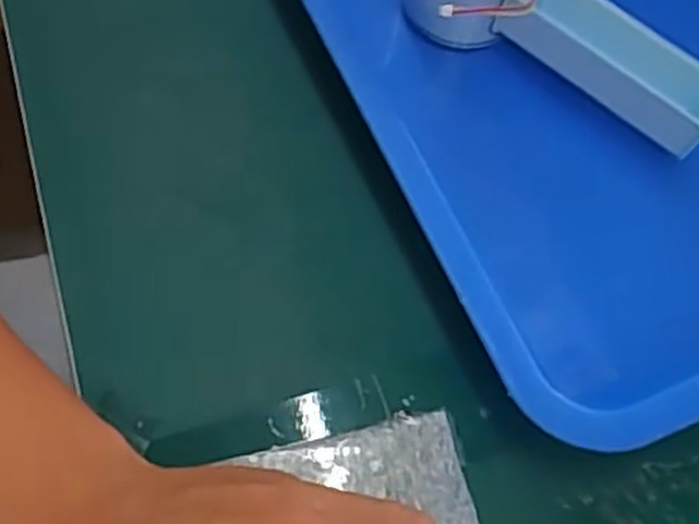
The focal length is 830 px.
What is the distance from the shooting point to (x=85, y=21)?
401 mm

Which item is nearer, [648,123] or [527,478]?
[527,478]

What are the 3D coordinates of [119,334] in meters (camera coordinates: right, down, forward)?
(-0.094, 0.030, 0.335)

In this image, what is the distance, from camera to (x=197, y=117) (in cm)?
37.7

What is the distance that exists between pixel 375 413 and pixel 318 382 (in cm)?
2.5

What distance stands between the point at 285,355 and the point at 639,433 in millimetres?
133

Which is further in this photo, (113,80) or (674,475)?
(113,80)

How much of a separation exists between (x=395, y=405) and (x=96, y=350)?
122mm

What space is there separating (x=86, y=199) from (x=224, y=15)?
4.52 inches

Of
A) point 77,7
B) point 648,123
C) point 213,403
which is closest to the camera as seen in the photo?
point 213,403

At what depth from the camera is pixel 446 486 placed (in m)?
0.32

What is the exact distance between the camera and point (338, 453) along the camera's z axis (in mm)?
322

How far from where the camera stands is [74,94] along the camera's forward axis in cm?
38.5

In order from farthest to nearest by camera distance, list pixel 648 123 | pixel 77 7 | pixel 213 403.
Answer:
pixel 77 7
pixel 648 123
pixel 213 403

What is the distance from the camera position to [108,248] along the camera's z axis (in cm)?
34.9

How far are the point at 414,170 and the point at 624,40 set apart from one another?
106 millimetres

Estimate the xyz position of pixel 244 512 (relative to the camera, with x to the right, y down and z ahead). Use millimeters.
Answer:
(-32, 75, 251)

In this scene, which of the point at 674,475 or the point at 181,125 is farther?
the point at 181,125

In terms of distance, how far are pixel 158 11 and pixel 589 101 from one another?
0.683 feet

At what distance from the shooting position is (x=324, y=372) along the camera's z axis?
13.21 inches

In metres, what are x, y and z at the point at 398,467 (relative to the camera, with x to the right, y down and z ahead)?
(0.018, 0.078, 0.324)

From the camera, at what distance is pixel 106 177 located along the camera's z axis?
0.36 metres

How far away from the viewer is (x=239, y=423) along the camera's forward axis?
1.067ft
